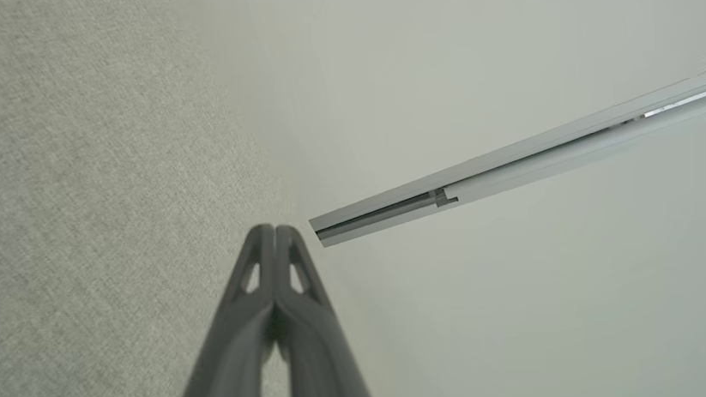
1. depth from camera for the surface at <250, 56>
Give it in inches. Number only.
26.1
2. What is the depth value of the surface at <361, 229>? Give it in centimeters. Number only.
81.0
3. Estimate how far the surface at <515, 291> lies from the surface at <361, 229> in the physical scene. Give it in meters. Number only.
0.304
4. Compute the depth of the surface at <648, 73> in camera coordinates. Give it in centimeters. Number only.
65.3
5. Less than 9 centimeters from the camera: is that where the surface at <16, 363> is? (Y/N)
N
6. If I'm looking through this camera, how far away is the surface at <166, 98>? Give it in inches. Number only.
10.5
